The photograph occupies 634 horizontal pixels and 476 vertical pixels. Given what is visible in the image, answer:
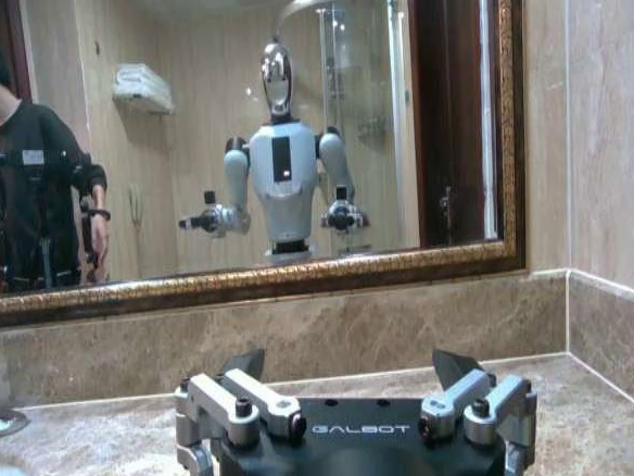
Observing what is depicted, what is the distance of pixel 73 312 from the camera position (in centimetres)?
72.3

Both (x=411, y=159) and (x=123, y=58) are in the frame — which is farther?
(x=123, y=58)

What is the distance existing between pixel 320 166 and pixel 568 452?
1.212 metres

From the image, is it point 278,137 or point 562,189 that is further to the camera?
point 278,137

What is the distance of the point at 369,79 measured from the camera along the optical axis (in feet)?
9.535

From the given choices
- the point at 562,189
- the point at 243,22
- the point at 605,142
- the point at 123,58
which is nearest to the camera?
the point at 605,142

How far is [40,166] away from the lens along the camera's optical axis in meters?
1.530

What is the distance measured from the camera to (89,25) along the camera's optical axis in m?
2.197

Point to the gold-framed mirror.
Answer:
(306,275)

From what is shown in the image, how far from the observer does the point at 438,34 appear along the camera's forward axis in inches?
63.11

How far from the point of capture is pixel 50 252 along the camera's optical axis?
154.4 cm

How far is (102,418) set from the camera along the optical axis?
662 mm

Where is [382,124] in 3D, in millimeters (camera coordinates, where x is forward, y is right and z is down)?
(2928, 551, -707)

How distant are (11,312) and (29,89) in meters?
1.722

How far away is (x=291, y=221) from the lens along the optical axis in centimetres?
145.7

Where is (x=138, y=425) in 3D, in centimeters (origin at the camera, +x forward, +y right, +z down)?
(63.2, -31.5, 24.9)

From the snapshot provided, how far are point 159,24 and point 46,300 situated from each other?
9.148 feet

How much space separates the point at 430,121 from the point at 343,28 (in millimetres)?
1053
